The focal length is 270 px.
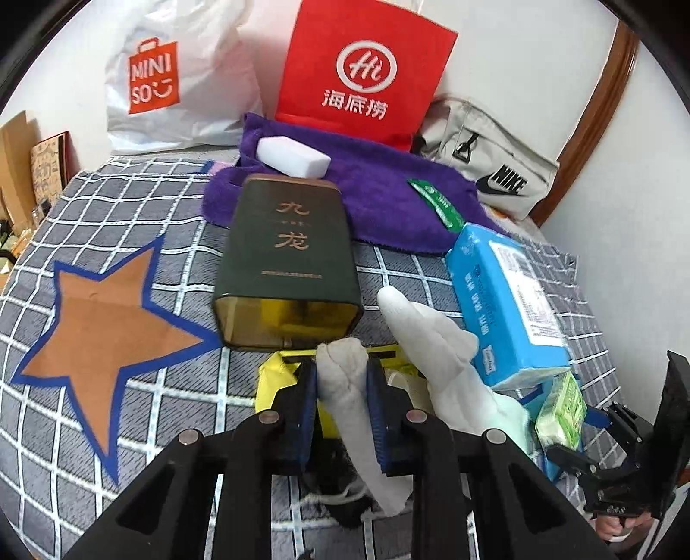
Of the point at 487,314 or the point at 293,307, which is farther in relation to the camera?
the point at 487,314

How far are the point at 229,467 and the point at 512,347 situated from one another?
0.192 m

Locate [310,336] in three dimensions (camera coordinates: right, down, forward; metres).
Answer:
(-0.018, 0.022, 0.159)

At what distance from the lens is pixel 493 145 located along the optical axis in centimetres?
35.3

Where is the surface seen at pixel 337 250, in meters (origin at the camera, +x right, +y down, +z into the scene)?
(-0.002, -0.029, 0.153)

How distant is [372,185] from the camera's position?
0.329 metres

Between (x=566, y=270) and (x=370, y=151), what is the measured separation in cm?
47.2

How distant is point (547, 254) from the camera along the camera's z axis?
42.4 cm

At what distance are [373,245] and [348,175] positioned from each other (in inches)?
5.25

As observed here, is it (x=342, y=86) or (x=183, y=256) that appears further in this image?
(x=342, y=86)

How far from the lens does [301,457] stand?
2.64 inches

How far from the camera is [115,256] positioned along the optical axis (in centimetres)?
16.9

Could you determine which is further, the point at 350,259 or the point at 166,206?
the point at 166,206

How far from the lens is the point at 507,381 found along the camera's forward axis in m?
0.171

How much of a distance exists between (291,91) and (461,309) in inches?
14.46

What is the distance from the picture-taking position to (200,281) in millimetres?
181

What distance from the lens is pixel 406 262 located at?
26.0 centimetres
